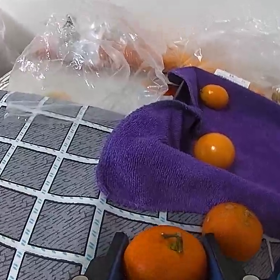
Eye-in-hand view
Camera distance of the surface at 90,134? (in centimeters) The surface at 90,134 sits about 18.9 centimeters away.
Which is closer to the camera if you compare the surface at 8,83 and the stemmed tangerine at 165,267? The stemmed tangerine at 165,267 is closer to the camera.
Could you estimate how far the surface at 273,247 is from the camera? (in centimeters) 13.2 centimeters from the camera.
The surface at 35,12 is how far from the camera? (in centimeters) The depth is 39.3 centimeters.
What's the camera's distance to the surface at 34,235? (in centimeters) Its depth is about 11.4 centimeters.
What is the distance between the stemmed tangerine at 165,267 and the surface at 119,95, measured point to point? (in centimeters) It's about 18.2 centimeters.
